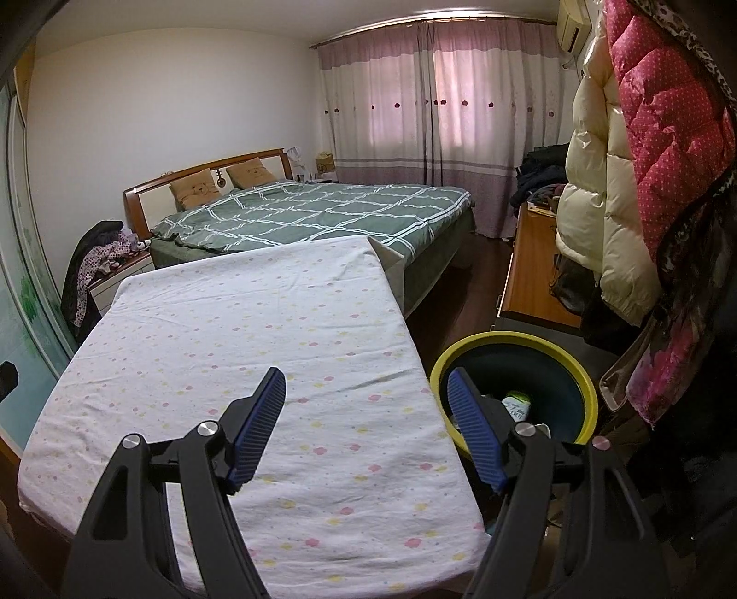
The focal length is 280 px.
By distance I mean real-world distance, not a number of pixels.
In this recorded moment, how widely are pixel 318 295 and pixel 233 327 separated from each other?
14.0 centimetres

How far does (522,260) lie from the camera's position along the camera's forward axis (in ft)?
3.04

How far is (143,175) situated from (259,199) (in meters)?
1.15

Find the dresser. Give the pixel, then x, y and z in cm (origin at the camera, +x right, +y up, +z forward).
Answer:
(530, 277), at (53.8, 7.8, 81.4)

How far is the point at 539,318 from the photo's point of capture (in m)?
0.62

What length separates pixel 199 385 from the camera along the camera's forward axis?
27.8 centimetres

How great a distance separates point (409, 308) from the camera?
1293 mm

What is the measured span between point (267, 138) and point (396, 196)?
75.76 inches

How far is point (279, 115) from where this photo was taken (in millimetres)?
2731

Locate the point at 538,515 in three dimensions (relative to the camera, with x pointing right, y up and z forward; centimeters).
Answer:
(3.9, -4.8, 4.0)

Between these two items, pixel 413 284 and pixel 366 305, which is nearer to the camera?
pixel 366 305

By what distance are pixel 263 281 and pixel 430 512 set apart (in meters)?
0.45

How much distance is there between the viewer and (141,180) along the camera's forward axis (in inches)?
66.78

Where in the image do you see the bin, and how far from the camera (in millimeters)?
[585, 392], 277 millimeters

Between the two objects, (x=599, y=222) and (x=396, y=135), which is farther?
(x=396, y=135)

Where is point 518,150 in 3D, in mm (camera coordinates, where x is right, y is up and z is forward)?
(1519, 1498, 2226)

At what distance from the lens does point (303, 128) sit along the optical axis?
308.6 cm

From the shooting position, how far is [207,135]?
210.7 centimetres

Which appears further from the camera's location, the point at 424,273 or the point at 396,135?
the point at 396,135
